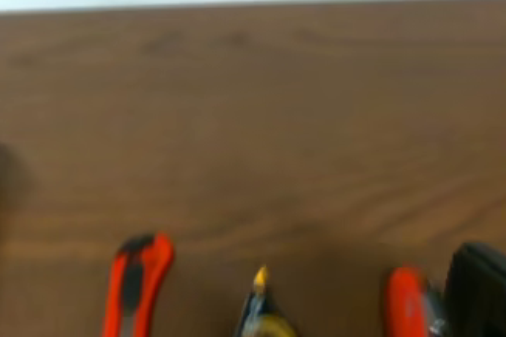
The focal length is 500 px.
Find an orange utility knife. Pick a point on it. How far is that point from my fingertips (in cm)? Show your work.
Where the fingertips would meet: at (198, 282), depth ≈ 9.5 cm
Orange utility knife: at (144, 257), depth ≈ 32.5 cm
Forward = object depth − fingertip depth = 32.5 − 9.5 = 23.0 cm
Right of the fingertips ≈ -3.5 cm
Down from the fingertips ≈ 6.8 cm
Straight-line distance = √(forward² + right² + down²) = √(23.0² + (-3.5)² + 6.8²) = 24.2 cm
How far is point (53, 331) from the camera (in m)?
0.296
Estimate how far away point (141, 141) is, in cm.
41.6
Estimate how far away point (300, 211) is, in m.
0.363
